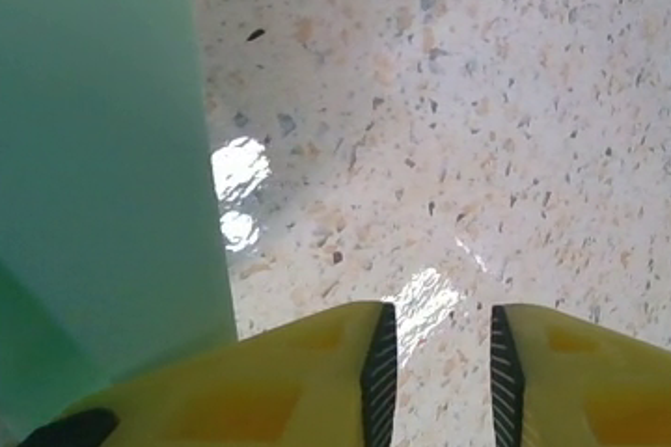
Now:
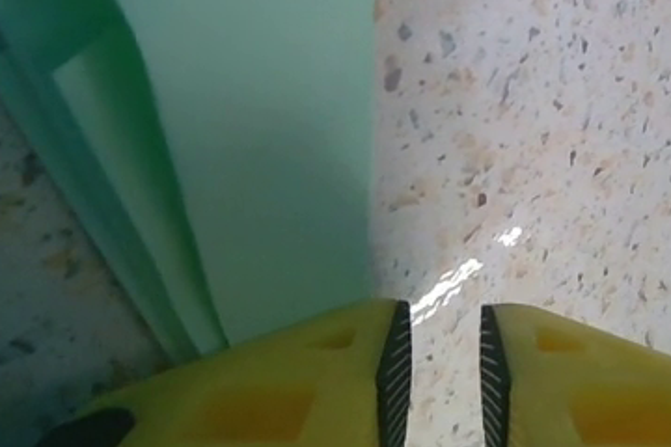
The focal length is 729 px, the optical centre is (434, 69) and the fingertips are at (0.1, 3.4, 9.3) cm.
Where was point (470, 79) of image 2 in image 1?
[314, 151]
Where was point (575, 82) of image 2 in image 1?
[427, 141]
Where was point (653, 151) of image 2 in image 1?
[519, 191]
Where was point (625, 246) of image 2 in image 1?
[498, 281]
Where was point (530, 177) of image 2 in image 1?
[387, 231]
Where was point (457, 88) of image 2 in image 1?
[301, 161]
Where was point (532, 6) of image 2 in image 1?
[373, 78]
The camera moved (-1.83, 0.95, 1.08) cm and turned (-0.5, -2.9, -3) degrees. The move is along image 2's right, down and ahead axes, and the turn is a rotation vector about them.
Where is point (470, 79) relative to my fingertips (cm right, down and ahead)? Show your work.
Match in image 1: (314, 151)
Lens distortion: small
Corrected for the turn = (314, 151) rotated by (0.5, 2.9, 3) degrees = (348, 139)
Disparity in x = 348 − 470 = -122 px
Pixels from centre = 348 − 434 = -86 px
Depth = (focal length × move right − pixels from centre × move ahead) ÷ disparity = (729 × (-1.83) − (-86) × 1.08) ÷ (-122) = (-1334.07 − (-92.88)) ÷ (-122) = -1241.19 ÷ (-122) = 10.2 cm
Right of the camera = (x − centre x) × depth ÷ focal length = (470 − 434) × 10.2 ÷ 729 = 0.5 cm
Down from the camera = (y − centre y) × depth ÷ focal length = (79 − 69) × 10.2 ÷ 729 = 0.1 cm
From the fingertips = (right, down, depth) − fingertips = (0.5, 0.1, 10.2) − (0.1, 3.4, 9.3) = (0.4, -3.3, 0.9) cm
Between the fingers? no
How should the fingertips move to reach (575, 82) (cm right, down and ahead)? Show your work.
Match in image 1: (427, 141)
Lens distortion: small
Corrected for the turn = (427, 141) rotated by (0.5, 2.9, 3) degrees = (460, 135)
Disparity in x = 460 − 575 = -115 px
Pixels from centre = 460 − 434 = 26 px
Depth = (focal length × move right − pixels from centre × move ahead) ÷ disparity = (729 × (-1.83) − 26 × 1.08) ÷ (-115) = (-1334.07 − 28.08) ÷ (-115) = -1362.15 ÷ (-115) = 11.8 cm
Right of the camera = (x − centre x) × depth ÷ focal length = (575 − 434) × 11.8 ÷ 729 = 2.3 cm
Down from the camera = (y − centre y) × depth ÷ focal length = (82 − 69) × 11.8 ÷ 729 = 0.2 cm
From the fingertips = (right, down, depth) − fingertips = (2.3, 0.2, 11.8) − (0.1, 3.4, 9.3) = (2.2, -3.2, 2.5) cm
Between the fingers? no
